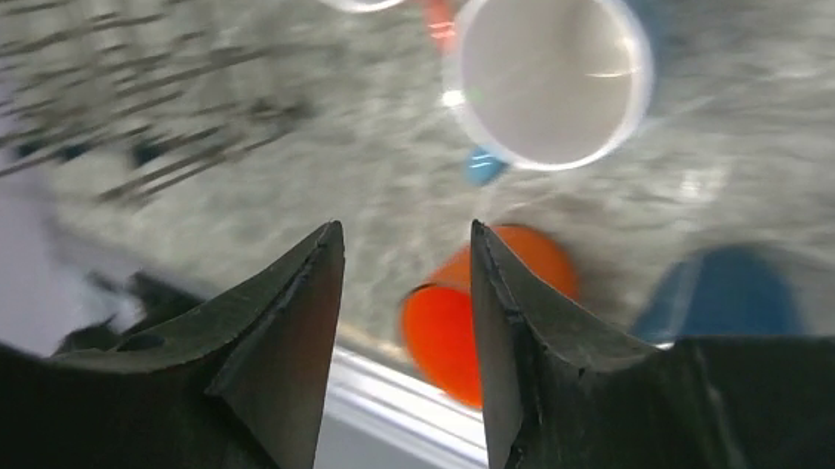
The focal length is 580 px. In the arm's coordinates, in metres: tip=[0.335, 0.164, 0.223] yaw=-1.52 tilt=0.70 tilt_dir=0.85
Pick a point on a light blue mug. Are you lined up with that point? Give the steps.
Light blue mug: at (550, 71)
Spot straight below the gripper: (621, 65)
Gap right in the picture ≈ -0.024 m
Gap up in the picture ≈ 0.003 m
Picture right, in the arm's axes = (cos(yaw), sin(yaw)) = (cos(-1.52), sin(-1.52)) = (0.051, -0.999)
Picture up, in the arm's axes = (-sin(yaw), cos(yaw)) = (0.999, 0.051)
Move = gap right · picture right + gap up · picture up = -0.024 · (0.051, -0.999) + 0.003 · (0.999, 0.051) = (0.002, 0.024) m
Goal = tip + move = (0.335, 0.164) + (0.002, 0.024) = (0.337, 0.188) m
Length of the move = √(0.002² + 0.024²) = 0.024 m
Lined up (within 0.02 m)? 0.024 ≥ 0.02, so no
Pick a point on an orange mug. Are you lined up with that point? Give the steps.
Orange mug: at (437, 308)
Spot straight below the gripper: (621, 65)
Gap right in the picture ≈ -0.081 m
Gap up in the picture ≈ -0.155 m
Picture right, in the arm's axes = (cos(yaw), sin(yaw)) = (cos(-1.52), sin(-1.52)) = (0.051, -0.999)
Picture up, in the arm's axes = (-sin(yaw), cos(yaw)) = (0.999, 0.051)
Move = gap right · picture right + gap up · picture up = -0.081 · (0.051, -0.999) + (-0.155) · (0.999, 0.051) = (-0.159, 0.073) m
Goal = tip + move = (0.335, 0.164) + (-0.159, 0.073) = (0.176, 0.237) m
Length of the move = √((-0.159)² + 0.073²) = 0.175 m
Lined up (within 0.02 m)? 0.175 ≥ 0.02, so no
